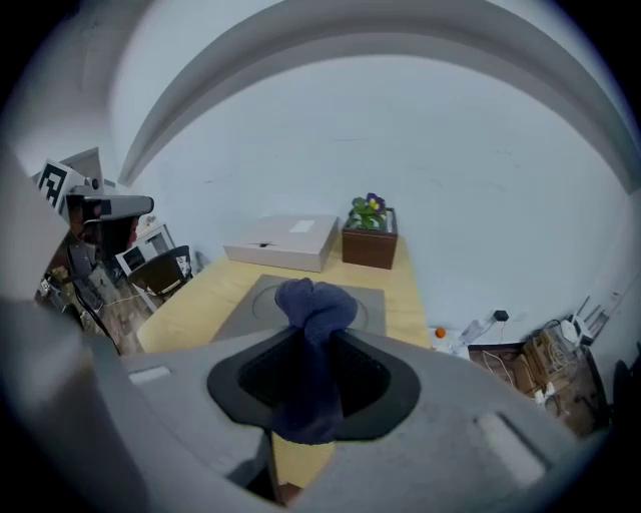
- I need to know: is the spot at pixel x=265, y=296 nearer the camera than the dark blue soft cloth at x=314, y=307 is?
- No.
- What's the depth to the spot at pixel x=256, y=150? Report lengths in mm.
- 491 mm from the camera.
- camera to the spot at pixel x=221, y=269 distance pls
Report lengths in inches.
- Somewhere near 16.6 in.
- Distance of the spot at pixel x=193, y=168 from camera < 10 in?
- No.
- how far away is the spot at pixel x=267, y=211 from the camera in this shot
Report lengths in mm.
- Its depth is about 619 mm.
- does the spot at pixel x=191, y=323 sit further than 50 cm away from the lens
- No.
